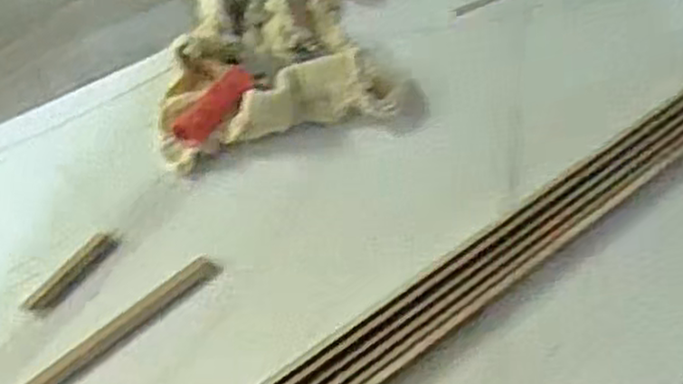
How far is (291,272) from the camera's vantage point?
2.111 ft

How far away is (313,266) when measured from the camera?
2.121 ft

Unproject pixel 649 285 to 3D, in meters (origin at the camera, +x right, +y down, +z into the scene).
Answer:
(0.276, 0.085, 0.670)

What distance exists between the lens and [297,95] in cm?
72.9

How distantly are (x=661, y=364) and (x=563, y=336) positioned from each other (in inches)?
3.20

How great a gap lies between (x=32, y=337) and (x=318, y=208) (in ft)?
0.92

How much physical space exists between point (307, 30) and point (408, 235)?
281mm

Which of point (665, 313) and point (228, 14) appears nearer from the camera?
point (665, 313)

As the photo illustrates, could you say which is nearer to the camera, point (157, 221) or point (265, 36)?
point (157, 221)

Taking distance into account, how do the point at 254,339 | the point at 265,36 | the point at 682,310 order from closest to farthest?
the point at 254,339
the point at 682,310
the point at 265,36

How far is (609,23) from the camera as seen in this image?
0.91m

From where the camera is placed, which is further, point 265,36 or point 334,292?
point 265,36

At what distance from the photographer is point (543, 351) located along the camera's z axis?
624mm

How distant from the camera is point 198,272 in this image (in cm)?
63.8

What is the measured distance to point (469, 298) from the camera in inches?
24.93

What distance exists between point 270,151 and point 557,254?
29.2 centimetres

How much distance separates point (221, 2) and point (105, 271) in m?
0.34

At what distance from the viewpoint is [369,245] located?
65.6 centimetres

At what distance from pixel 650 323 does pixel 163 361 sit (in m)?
0.42

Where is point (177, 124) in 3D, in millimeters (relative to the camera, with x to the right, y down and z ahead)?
(-162, -67, 695)

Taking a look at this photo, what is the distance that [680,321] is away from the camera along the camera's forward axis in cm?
65.2

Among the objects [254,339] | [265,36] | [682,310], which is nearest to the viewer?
[254,339]

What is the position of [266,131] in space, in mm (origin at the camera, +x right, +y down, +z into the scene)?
(-76, -61, 716)
